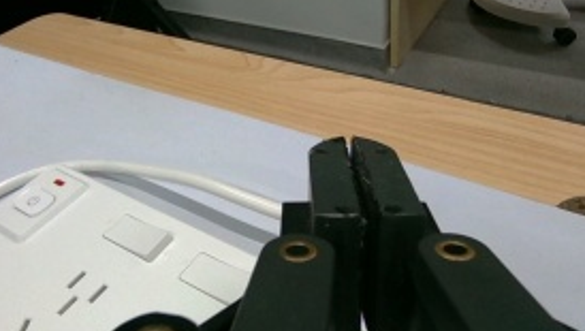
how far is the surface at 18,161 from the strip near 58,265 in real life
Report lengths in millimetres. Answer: Around 129 millimetres, point to point.
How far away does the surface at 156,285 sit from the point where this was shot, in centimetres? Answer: That's 17.6 centimetres.
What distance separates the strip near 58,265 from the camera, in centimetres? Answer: Somewhere near 18.8 centimetres.
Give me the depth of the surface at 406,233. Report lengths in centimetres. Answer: 7.7 centimetres or so.
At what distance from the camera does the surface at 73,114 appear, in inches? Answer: Approximately 12.5 inches.
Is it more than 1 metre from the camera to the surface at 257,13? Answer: yes
